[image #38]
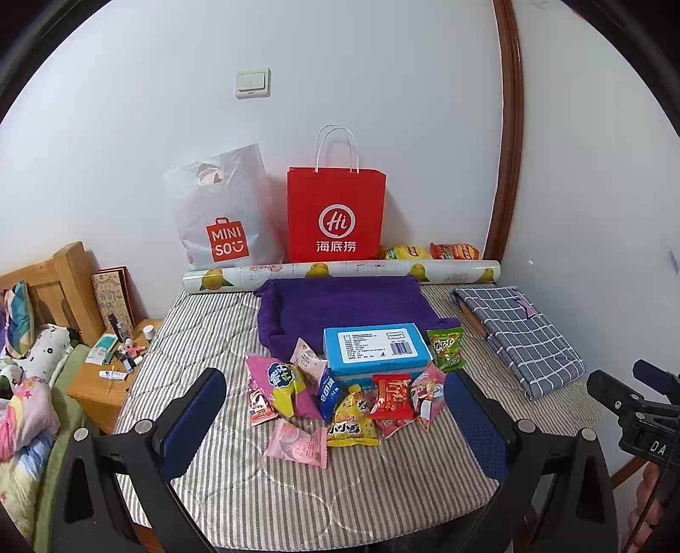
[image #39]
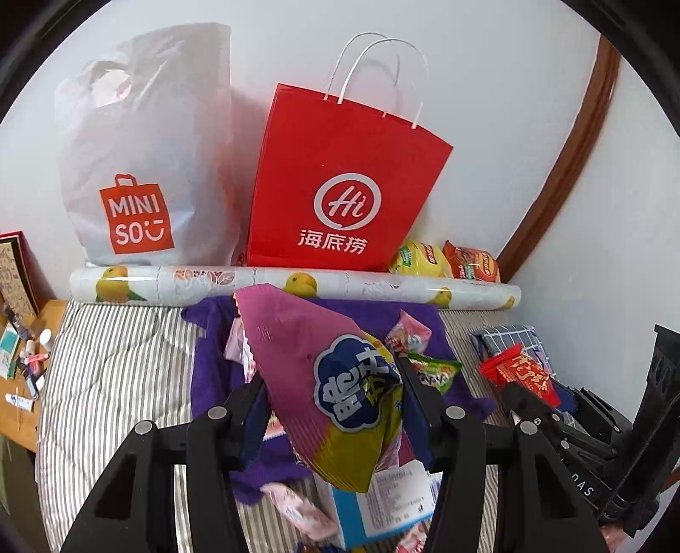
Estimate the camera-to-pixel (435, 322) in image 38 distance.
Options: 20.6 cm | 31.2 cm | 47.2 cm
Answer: 47.2 cm
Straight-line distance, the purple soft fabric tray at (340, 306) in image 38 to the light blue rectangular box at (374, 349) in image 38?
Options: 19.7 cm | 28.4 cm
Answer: 19.7 cm
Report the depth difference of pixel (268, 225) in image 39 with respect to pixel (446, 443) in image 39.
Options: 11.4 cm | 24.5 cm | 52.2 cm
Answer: 24.5 cm
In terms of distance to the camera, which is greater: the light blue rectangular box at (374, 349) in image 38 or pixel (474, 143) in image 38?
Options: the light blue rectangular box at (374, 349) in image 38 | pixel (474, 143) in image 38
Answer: pixel (474, 143) in image 38
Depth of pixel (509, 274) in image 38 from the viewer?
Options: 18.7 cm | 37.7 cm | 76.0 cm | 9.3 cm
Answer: 76.0 cm
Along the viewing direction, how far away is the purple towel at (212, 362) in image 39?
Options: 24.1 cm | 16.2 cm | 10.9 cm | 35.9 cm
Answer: 24.1 cm
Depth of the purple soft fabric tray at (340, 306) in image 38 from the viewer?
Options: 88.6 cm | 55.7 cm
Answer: 55.7 cm
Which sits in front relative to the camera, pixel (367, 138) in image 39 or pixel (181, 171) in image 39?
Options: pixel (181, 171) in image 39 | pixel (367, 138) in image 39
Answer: pixel (181, 171) in image 39
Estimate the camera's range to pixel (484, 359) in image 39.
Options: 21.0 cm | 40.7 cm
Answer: 40.7 cm
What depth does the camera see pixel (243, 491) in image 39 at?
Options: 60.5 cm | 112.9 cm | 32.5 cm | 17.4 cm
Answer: 17.4 cm
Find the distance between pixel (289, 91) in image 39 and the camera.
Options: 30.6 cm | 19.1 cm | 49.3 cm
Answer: 19.1 cm
